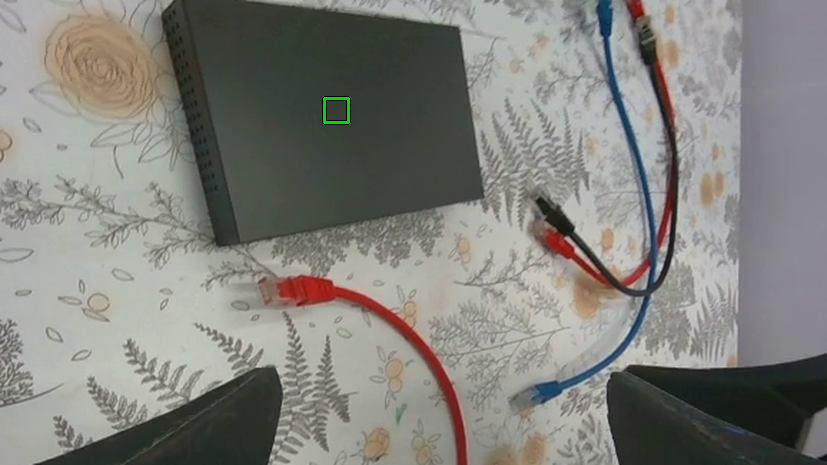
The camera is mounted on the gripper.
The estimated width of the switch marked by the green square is 10 cm.
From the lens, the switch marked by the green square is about 26 cm away.
